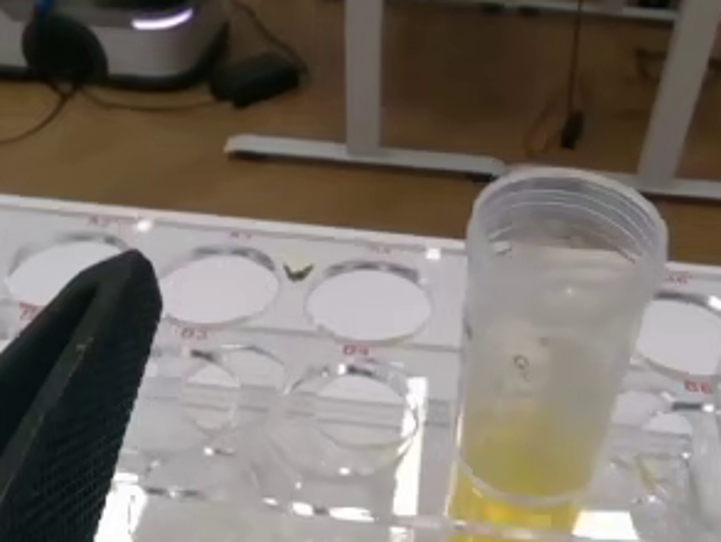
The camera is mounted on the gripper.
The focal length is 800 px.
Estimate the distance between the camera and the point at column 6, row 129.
about 1.82 meters
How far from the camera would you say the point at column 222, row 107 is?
about 1.91 meters
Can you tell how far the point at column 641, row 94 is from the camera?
about 1.98 meters
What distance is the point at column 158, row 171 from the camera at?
about 1.69 meters
